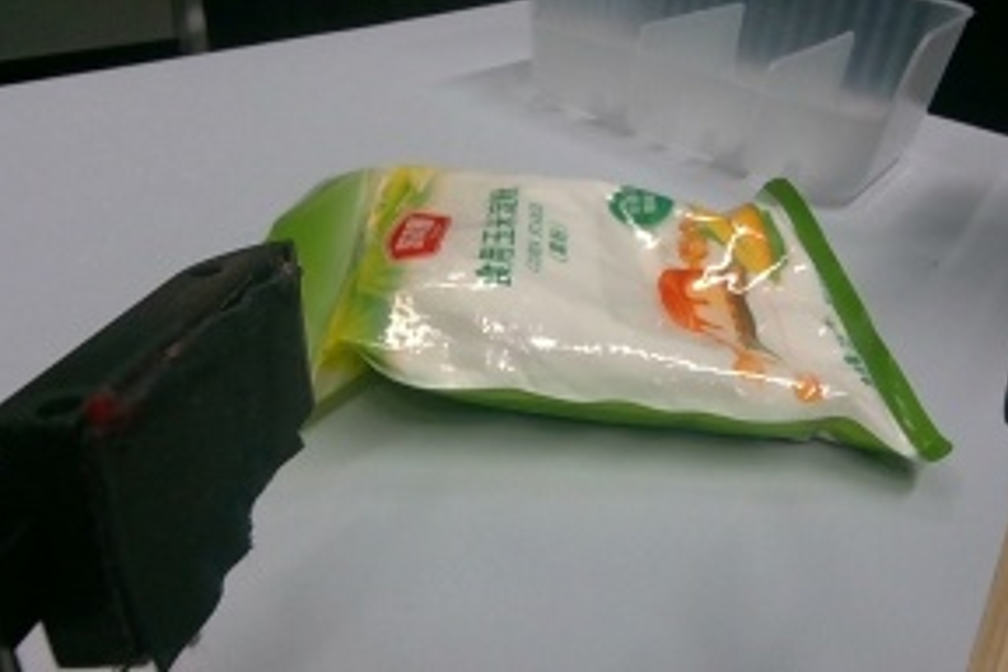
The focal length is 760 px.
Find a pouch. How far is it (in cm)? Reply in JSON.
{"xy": [600, 306], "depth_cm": 24.5}
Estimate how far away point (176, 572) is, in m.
0.065
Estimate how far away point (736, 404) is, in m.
0.226
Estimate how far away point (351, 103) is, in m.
0.450
